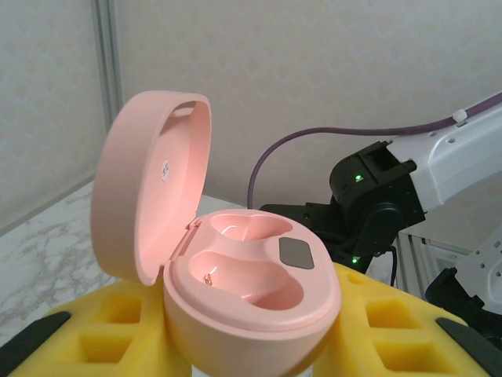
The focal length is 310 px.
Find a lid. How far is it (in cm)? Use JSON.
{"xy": [136, 184], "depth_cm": 6.1}
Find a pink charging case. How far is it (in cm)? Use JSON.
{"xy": [252, 288], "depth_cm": 7.6}
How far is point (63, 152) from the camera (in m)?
0.68
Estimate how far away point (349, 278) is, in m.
0.08
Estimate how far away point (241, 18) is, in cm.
60.5
